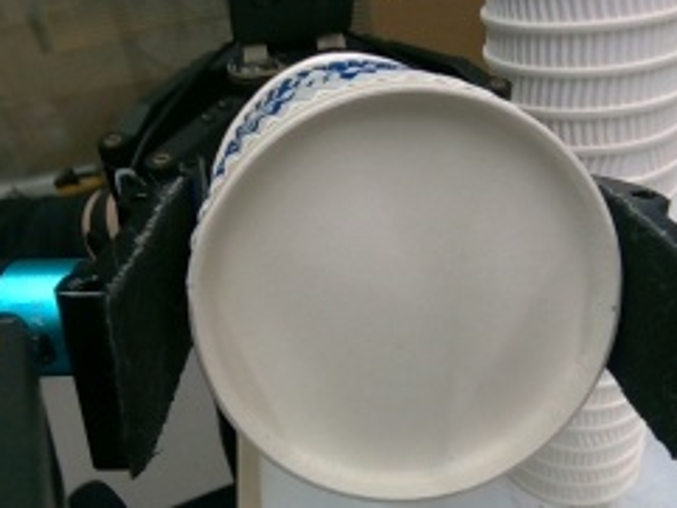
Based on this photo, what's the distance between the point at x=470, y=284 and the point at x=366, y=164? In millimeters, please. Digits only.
24
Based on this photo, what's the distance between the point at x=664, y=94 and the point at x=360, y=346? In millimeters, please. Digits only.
182
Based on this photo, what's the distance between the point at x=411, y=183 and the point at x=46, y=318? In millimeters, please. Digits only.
52
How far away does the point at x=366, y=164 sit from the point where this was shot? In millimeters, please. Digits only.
82
